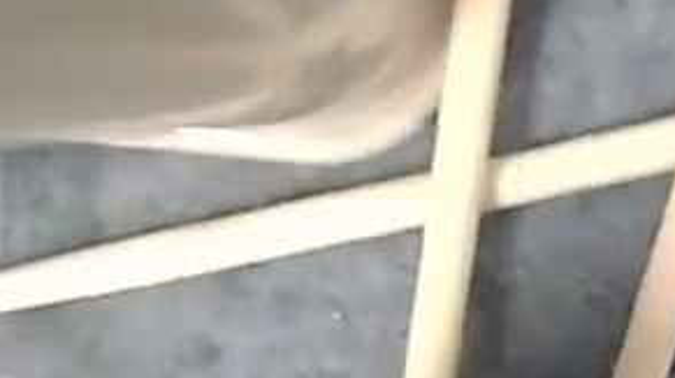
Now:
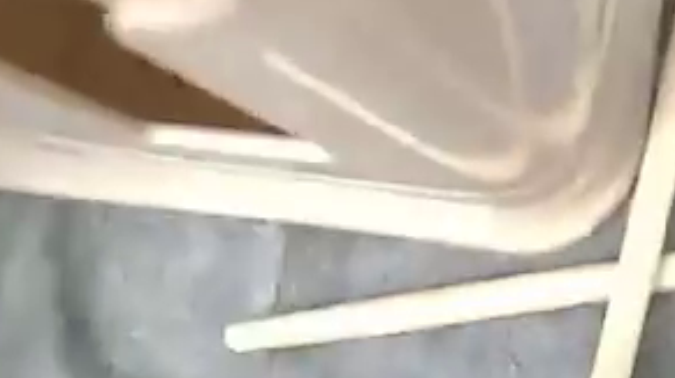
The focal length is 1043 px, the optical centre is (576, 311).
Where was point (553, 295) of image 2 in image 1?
[374, 221]
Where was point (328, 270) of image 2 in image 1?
[66, 203]
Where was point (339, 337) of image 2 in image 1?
[95, 293]
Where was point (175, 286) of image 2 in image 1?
out of view
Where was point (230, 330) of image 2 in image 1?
out of view
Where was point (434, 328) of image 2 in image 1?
[223, 271]
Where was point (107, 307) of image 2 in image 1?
out of view
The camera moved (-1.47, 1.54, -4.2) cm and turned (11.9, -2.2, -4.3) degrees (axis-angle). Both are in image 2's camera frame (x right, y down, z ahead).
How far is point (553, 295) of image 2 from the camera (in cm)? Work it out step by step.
Match in image 1: (374, 221)
Lens distortion: small
With the camera's turn undone = (374, 221) rotated by (-11.9, 2.2, 4.3) degrees = (414, 425)
Shift in x = 414 - 553 = -139 px
Pixels from centre = 414 - 576 = -162 px
Depth = (focal length * move right - pixels from centre * move ahead) / shift = (1043 * (-1.47) - (-162) * (-4.2)) / (-139) = (-1533.21 - 680.4) / (-139) = -2213.61 / (-139) = 15.9 cm
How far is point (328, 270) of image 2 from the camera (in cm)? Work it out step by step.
Match in image 1: (66, 203)
Lens distortion: small
With the camera's turn undone = (66, 203) rotated by (-11.9, 2.2, 4.3) degrees = (118, 384)
Shift in x = 118 - 328 = -210 px
Pixels from centre = 118 - 576 = -458 px
Depth = (focal length * move right - pixels from centre * move ahead) / shift = (1043 * (-1.47) - (-458) * (-4.2)) / (-210) = (-1533.21 - 1923.6) / (-210) = -3456.81 / (-210) = 16.5 cm
